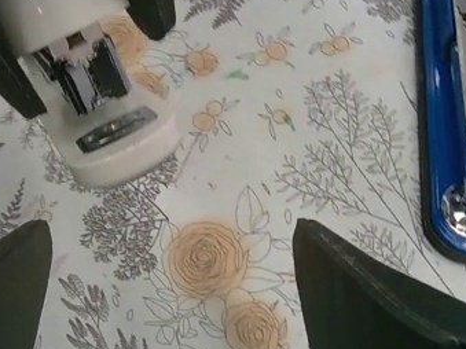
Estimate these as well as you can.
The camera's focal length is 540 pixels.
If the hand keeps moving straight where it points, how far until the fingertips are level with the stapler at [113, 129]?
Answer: About 0.008 m.
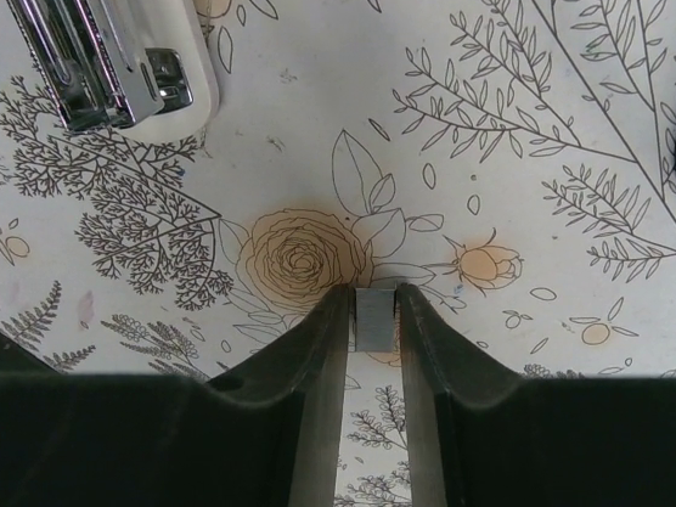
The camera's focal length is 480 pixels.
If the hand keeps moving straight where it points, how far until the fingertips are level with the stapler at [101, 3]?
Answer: About 0.008 m.
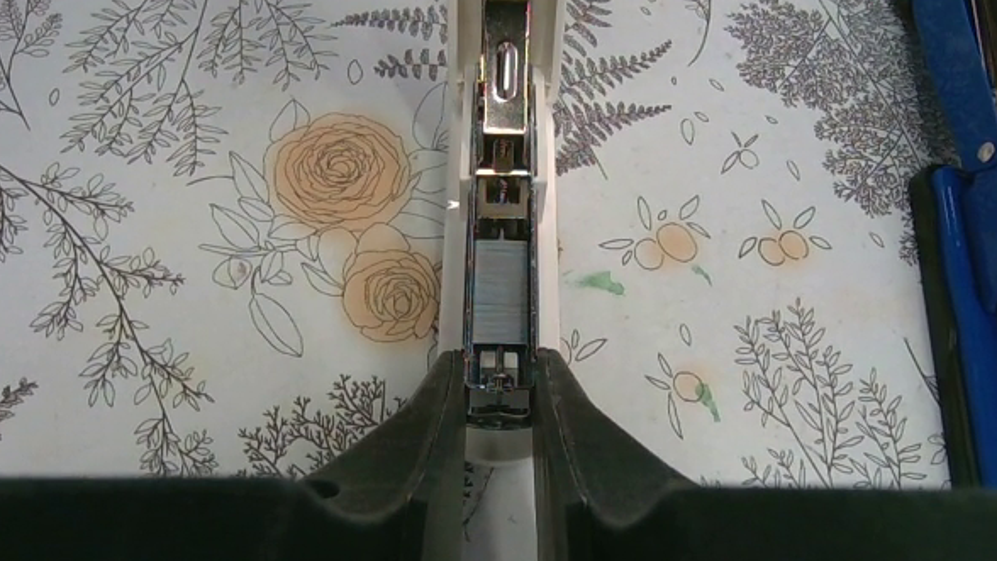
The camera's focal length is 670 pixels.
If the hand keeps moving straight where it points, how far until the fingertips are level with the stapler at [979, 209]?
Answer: About 0.059 m.
